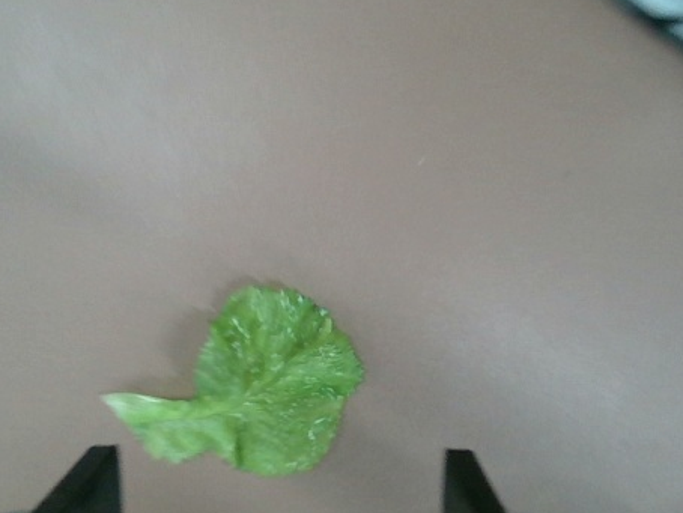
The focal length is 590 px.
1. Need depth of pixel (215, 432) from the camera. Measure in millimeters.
Pixel (215, 432) sits about 388 mm away.
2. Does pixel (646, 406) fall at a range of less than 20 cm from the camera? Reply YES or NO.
NO
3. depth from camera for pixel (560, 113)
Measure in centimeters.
It's about 41.3 cm away.
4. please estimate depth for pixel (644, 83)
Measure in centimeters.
Roughly 42.1 cm from the viewpoint.
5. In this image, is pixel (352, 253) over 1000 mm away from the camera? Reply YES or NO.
NO
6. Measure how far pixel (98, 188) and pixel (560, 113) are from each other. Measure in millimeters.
They're about 318 mm apart.
